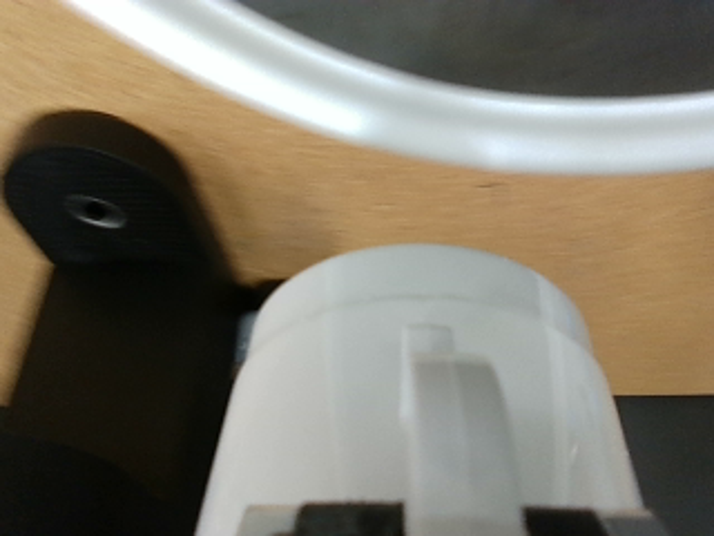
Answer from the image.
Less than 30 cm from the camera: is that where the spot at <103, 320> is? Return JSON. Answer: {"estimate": false}
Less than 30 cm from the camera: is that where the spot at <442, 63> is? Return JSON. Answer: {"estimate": true}
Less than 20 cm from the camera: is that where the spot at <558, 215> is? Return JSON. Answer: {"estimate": false}
